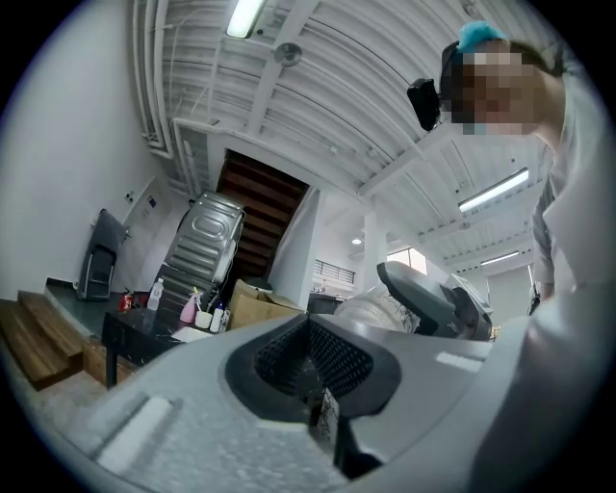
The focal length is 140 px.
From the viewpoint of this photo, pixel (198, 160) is 192.8 cm away.
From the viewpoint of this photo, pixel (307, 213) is 215.6 cm away.
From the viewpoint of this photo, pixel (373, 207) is 215.1 cm away.
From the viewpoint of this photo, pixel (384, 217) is 216.4 cm away.
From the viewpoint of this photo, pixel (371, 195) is 200.9 cm away.
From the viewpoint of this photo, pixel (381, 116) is 114.0 cm away.
